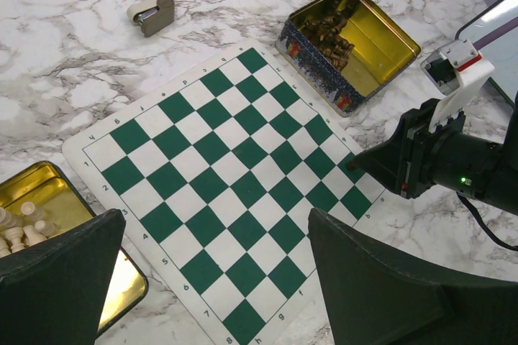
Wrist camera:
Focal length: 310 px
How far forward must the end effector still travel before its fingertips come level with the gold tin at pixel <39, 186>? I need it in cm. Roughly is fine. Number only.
13
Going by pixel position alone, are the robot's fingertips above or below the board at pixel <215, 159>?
below
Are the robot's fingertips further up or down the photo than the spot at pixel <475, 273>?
up
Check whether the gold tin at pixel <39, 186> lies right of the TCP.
nope
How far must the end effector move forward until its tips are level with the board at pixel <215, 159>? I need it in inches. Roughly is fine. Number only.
8
